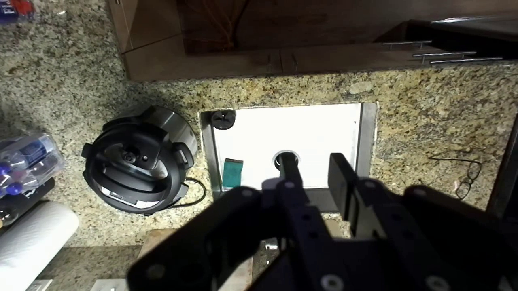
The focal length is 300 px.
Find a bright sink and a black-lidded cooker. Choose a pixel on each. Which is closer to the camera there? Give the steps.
Bright sink: pixel (291, 129), depth ≈ 107.0 cm
Black-lidded cooker: pixel (139, 163), depth ≈ 65.7 cm
Depths: 65.7 < 107.0
Closer: black-lidded cooker
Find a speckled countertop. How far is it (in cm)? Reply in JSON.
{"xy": [425, 121], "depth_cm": 86.8}
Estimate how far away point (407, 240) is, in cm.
8.7
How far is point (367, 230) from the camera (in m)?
0.111
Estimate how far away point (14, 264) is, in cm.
80.9
